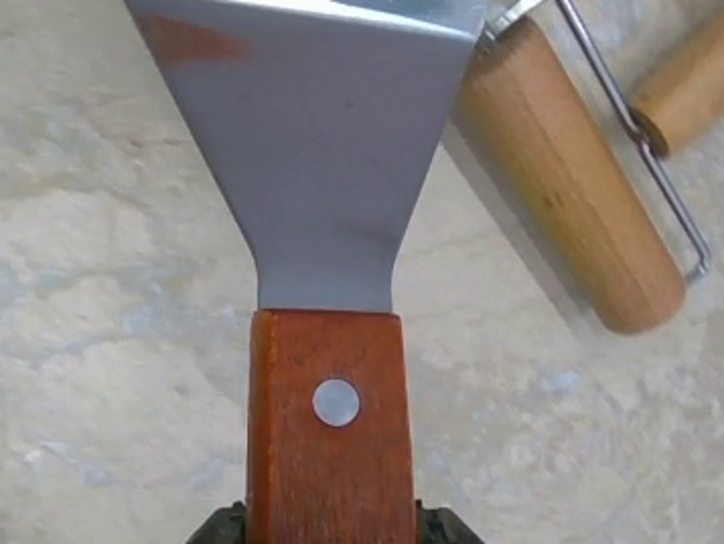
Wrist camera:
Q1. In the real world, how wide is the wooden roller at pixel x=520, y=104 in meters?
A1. 0.028 meters

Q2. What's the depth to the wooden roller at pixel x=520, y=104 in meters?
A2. 0.237 meters

